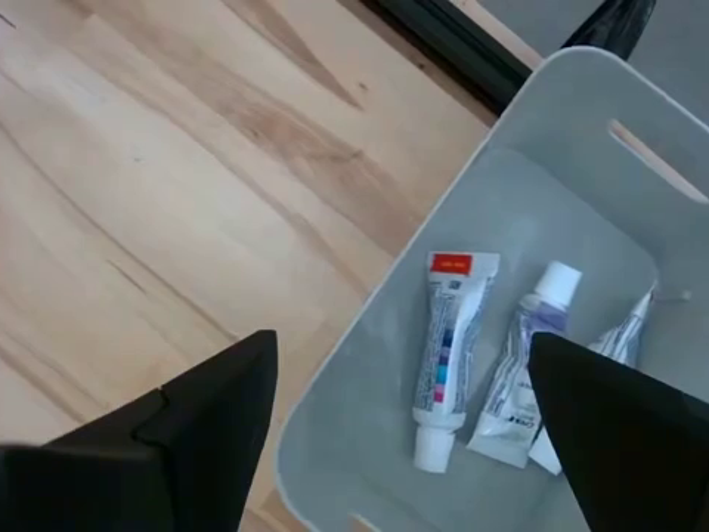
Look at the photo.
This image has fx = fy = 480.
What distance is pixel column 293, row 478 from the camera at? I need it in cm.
15.6
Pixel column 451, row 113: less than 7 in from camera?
no
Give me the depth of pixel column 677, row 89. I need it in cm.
110.7
